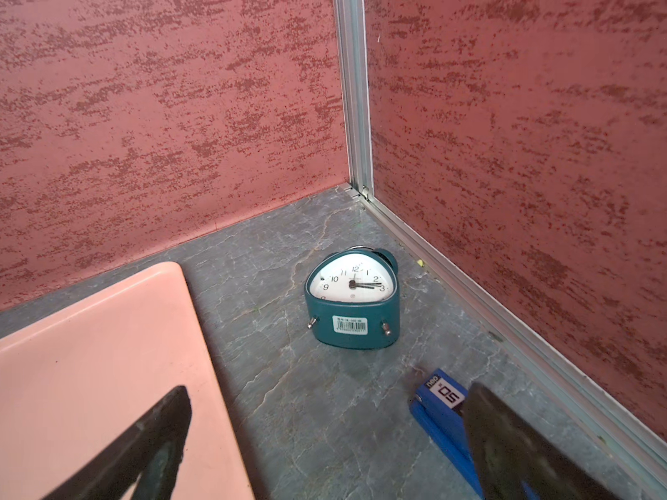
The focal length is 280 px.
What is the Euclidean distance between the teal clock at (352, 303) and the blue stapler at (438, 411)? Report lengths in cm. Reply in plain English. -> As the crow flies, the teal clock at (352, 303) to the blue stapler at (438, 411) is 9.2 cm.
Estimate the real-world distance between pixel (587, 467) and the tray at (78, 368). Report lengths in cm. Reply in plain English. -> The straight-line distance between pixel (587, 467) and the tray at (78, 368) is 44.4 cm.
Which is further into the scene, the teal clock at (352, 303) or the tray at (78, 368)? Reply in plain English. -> In terms of distance to the camera, between the teal clock at (352, 303) and the tray at (78, 368) the larger belongs to the tray.
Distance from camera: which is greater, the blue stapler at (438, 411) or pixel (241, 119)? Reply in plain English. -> Depth comparison of the blue stapler at (438, 411) and pixel (241, 119): the farther is pixel (241, 119).
